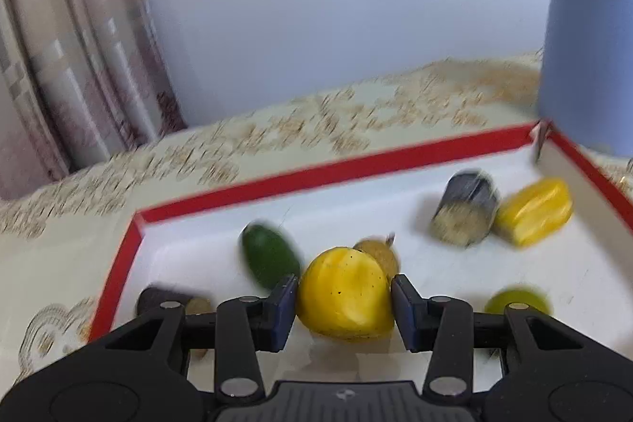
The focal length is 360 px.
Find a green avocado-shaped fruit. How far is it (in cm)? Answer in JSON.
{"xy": [269, 255], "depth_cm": 18.3}
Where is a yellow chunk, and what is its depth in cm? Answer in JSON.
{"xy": [539, 209], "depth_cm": 18.7}
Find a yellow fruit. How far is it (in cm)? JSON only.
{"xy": [343, 293], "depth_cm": 12.9}
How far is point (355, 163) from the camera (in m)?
0.237
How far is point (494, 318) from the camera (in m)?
0.090
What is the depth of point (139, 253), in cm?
21.8
